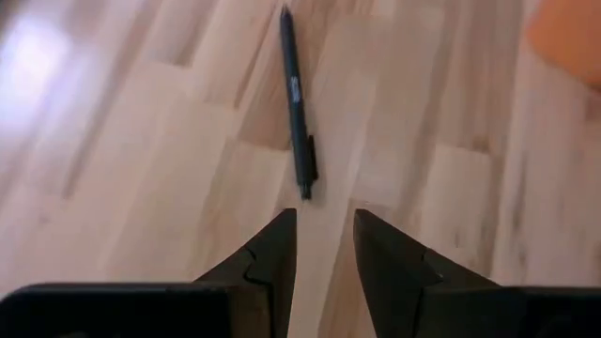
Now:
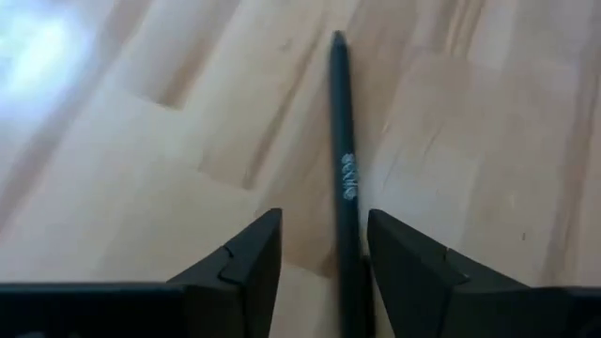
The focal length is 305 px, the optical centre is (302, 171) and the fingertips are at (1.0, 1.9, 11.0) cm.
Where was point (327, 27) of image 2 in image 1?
[278, 4]
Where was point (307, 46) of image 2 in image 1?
[266, 18]
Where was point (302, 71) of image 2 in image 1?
[264, 34]
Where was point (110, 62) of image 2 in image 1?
[140, 43]
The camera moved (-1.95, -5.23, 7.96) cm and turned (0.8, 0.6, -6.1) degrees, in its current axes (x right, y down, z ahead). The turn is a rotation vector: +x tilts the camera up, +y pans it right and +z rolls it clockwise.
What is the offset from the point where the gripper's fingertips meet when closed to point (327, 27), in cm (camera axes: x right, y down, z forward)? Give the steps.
In image 1: (278, 4)
Lens distortion: small
Corrected for the turn = (278, 4) rotated by (-0.8, -0.6, 6.1) degrees = (293, 8)
Parallax in x = 293 - 327 = -34 px
Pixels from centre = 293 - 302 = -9 px
Depth = (focal length · move right - pixels from centre · move ahead) / parallax = (305 · (-1.95) - (-9) · 7.96) / (-34) = (-594.75 - (-71.64)) / (-34) = -523.11 / (-34) = 15.4 cm
Right of the camera = (x - centre x) · depth / focal length = (327 - 302) · 15.4 / 305 = 1.3 cm
Down from the camera = (y - centre y) · depth / focal length = (27 - 171) · 15.4 / 305 = -7.3 cm
Offset = (right, down, depth) - fingertips = (1.3, -7.3, 15.4) - (1.0, 1.9, 11.0) = (0.3, -9.2, 4.4) cm
Between the fingers? no
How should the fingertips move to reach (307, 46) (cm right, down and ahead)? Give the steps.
In image 1: (266, 18)
Lens distortion: small
Corrected for the turn = (266, 18) rotated by (-0.8, -0.6, 6.1) degrees = (279, 20)
Parallax in x = 279 - 307 = -28 px
Pixels from centre = 279 - 302 = -23 px
Depth = (focal length · move right - pixels from centre · move ahead) / parallax = (305 · (-1.95) - (-23) · 7.96) / (-28) = (-594.75 - (-183.08)) / (-28) = -411.67 / (-28) = 14.7 cm
Right of the camera = (x - centre x) · depth / focal length = (307 - 302) · 14.7 / 305 = 0.2 cm
Down from the camera = (y - centre y) · depth / focal length = (46 - 171) · 14.7 / 305 = -6.0 cm
Offset = (right, down, depth) - fingertips = (0.2, -6.0, 14.7) - (1.0, 1.9, 11.0) = (-0.8, -7.9, 3.7) cm
Between the fingers? no
